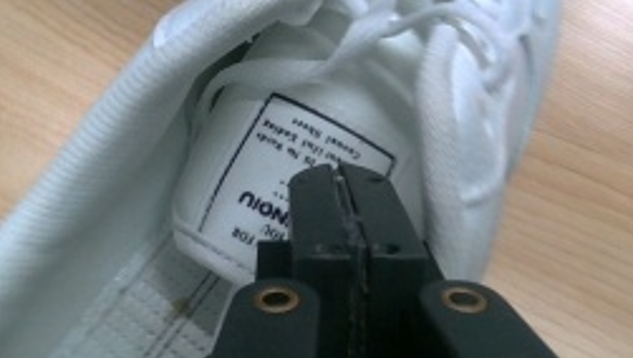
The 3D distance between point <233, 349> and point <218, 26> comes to 2.7 inches.
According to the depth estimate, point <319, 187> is 4.1 inches from the camera.
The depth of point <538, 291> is 7.6 inches.
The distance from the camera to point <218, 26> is 4.2 inches.
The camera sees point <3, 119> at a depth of 8.3 inches.
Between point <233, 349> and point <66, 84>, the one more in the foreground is point <233, 349>.
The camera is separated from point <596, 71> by 9.7 inches.
